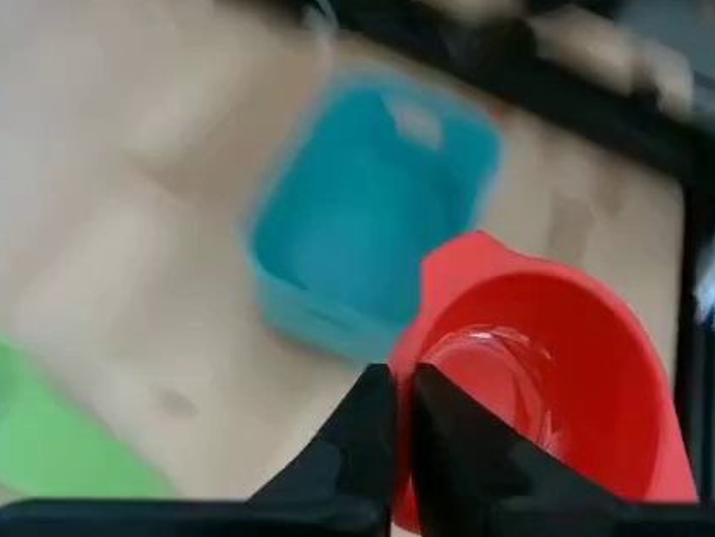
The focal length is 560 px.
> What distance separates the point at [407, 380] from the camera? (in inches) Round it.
Approximately 4 inches.
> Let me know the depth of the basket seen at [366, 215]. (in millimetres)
Around 342 millimetres.
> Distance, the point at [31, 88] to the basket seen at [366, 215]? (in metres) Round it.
0.22 metres
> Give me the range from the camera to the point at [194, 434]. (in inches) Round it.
Roughly 10 inches.
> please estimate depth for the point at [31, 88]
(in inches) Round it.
It's 13 inches away.
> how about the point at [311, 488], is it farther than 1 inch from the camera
Yes
